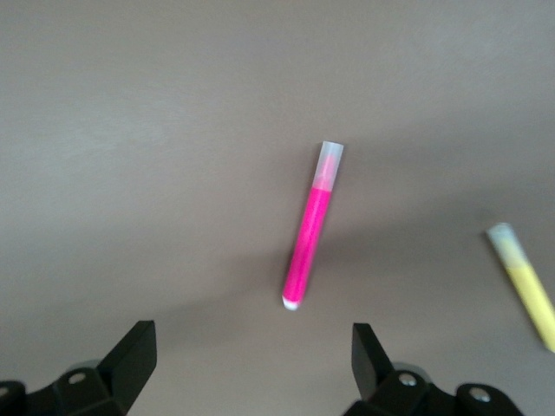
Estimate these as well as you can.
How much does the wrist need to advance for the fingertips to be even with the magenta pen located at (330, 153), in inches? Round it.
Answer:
I'd say 4 in.
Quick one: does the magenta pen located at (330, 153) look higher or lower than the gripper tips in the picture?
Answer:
The magenta pen located at (330, 153) is higher in the picture.
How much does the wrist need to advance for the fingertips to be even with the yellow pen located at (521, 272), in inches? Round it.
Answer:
I'd say 4 in.
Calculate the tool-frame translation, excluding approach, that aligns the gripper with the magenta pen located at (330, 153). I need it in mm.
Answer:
Shift 50 mm right and 91 mm up.
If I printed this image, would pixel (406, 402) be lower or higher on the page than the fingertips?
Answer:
Pixel (406, 402) is lower in the image.
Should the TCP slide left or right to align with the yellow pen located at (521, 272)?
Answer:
Right, that's it.
